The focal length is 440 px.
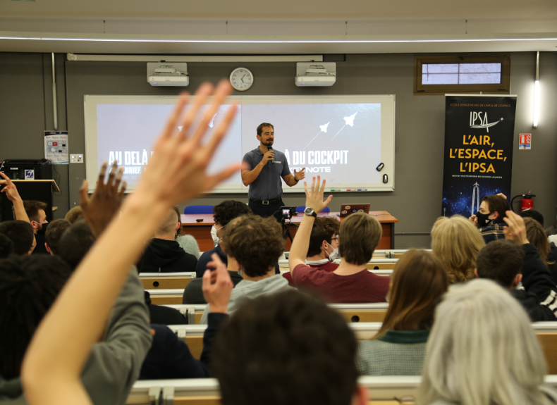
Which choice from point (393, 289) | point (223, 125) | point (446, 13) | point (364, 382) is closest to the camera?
point (223, 125)

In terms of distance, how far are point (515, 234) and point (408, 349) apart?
46.8 inches

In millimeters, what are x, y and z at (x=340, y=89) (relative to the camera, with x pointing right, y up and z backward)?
(996, 1821, -7090)

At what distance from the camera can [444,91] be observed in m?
7.10

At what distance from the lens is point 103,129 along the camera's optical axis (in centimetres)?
694

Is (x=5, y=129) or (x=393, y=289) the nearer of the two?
(x=393, y=289)

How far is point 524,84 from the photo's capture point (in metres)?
7.12

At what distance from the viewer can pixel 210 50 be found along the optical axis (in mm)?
6641

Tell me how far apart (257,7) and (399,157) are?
3352 millimetres

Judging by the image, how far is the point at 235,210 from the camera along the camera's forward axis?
3.23m

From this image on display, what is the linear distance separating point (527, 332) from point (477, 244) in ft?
4.86

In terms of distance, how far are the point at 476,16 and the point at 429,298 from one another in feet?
18.1

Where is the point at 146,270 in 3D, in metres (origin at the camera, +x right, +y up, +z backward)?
(-0.88, -0.45, -2.94)

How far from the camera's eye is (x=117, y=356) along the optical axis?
2.68 feet

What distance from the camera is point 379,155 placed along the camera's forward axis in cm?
714

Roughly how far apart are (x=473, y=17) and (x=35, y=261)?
20.5 ft

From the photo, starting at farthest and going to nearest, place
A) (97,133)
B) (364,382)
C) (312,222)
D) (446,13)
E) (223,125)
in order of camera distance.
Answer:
(97,133) > (446,13) > (312,222) > (364,382) > (223,125)

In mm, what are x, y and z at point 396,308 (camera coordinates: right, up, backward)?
(374, -337, -1392)

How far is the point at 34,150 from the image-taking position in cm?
697

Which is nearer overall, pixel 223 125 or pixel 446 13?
pixel 223 125

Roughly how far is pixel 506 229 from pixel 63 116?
22.0ft

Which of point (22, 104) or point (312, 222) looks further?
point (22, 104)

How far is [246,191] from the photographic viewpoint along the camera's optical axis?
7148mm
